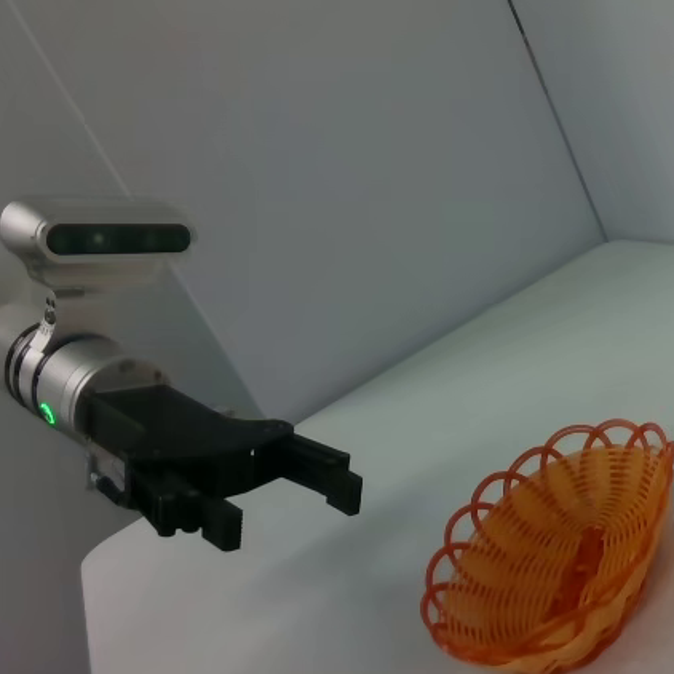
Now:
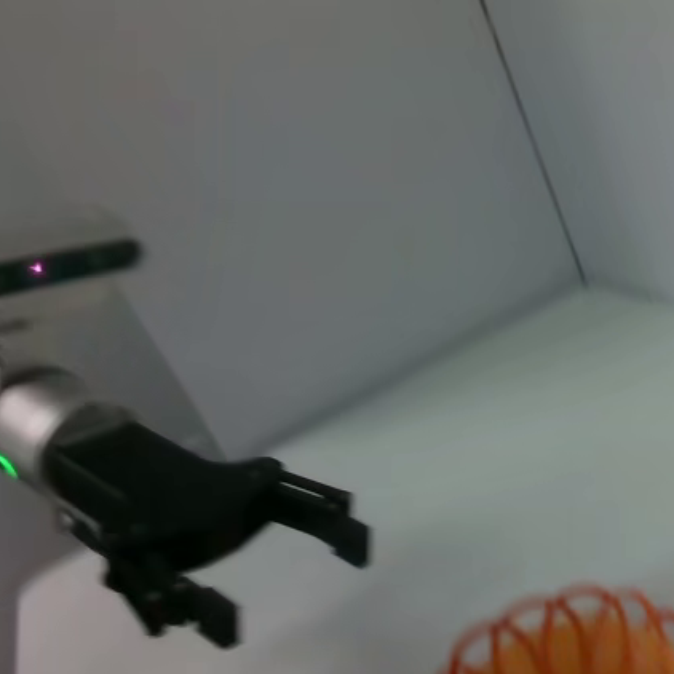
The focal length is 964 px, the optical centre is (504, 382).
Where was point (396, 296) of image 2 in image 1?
[425, 260]
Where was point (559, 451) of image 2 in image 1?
[595, 377]
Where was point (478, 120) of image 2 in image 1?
[496, 86]
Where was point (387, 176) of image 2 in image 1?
[412, 143]
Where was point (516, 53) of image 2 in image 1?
[531, 17]
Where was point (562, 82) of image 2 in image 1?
[577, 38]
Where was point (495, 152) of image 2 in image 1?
[514, 117]
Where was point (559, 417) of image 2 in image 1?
[592, 351]
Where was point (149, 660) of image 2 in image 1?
[214, 590]
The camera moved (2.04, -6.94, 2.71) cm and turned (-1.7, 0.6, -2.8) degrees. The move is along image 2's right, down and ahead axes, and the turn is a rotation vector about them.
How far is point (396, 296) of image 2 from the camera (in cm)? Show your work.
Match in image 1: (425, 260)
Lens distortion: small
With the camera's turn undone = (425, 260) rotated by (1.7, -0.6, 2.8) degrees = (421, 227)
Parallax in y = 227 − 296 = -69 px
Pixels from centre = 227 − 382 = -155 px
Depth = (focal length × move down − pixels from centre × move ahead) ÷ parallax = (964 × (-6.94) − (-155) × 2.71) ÷ (-69) = (-6690.16 − (-420.05)) ÷ (-69) = -6270.11 ÷ (-69) = 90.9 cm
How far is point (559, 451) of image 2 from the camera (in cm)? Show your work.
Match in image 1: (595, 377)
Lens distortion: small
With the camera's turn undone = (595, 377) rotated by (1.7, -0.6, 2.8) degrees = (586, 353)
Parallax in y = 353 − 451 = -98 px
Pixels from centre = 353 − 382 = -29 px
Depth = (focal length × move down − pixels from centre × move ahead) ÷ parallax = (964 × (-6.94) − (-29) × 2.71) ÷ (-98) = (-6690.16 − (-78.59)) ÷ (-98) = -6611.57 ÷ (-98) = 67.5 cm
